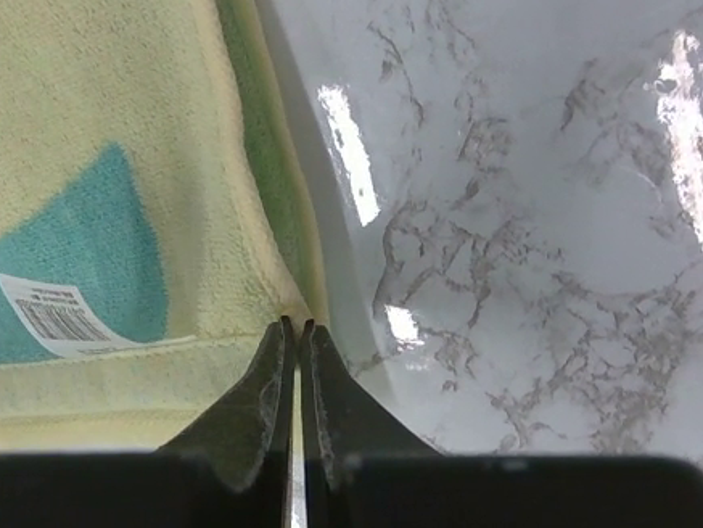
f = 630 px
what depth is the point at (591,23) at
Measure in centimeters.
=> The point at (591,23) is at a depth of 12.5 centimeters.
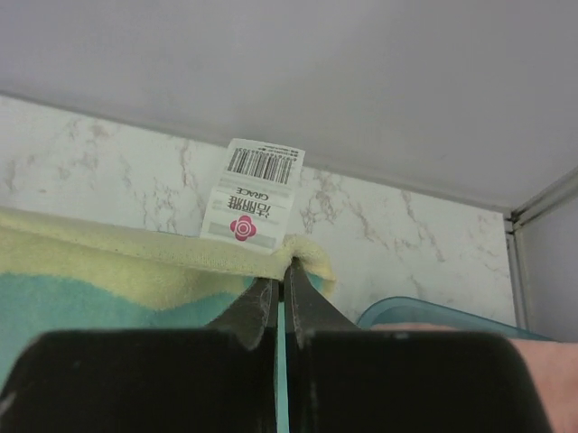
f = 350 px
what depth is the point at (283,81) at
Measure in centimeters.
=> The point at (283,81) is at a depth of 53.5 centimeters.
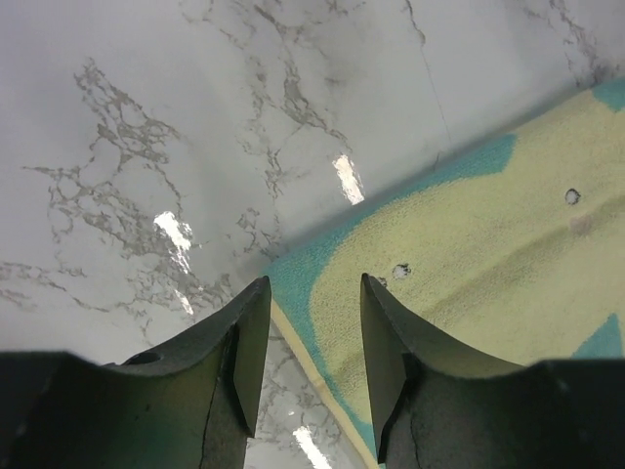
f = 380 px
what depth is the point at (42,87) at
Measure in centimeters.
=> The point at (42,87) is at a depth of 16.4 centimeters.
